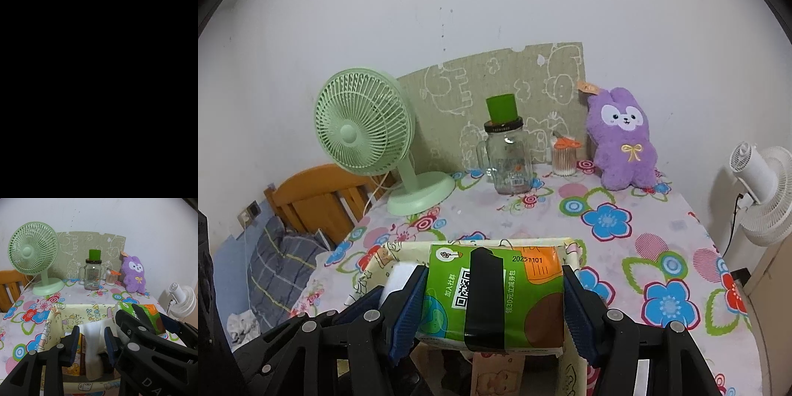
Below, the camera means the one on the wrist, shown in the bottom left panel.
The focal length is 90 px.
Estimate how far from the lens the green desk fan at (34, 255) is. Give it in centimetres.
23.8 centimetres.

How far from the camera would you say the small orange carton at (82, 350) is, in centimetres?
12.8 centimetres.

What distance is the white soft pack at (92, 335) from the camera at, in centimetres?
16.4 centimetres.

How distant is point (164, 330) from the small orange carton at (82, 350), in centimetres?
12.7 centimetres.

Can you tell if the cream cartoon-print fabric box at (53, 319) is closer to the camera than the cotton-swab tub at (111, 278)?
Yes.

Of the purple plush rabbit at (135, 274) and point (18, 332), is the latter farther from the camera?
No.

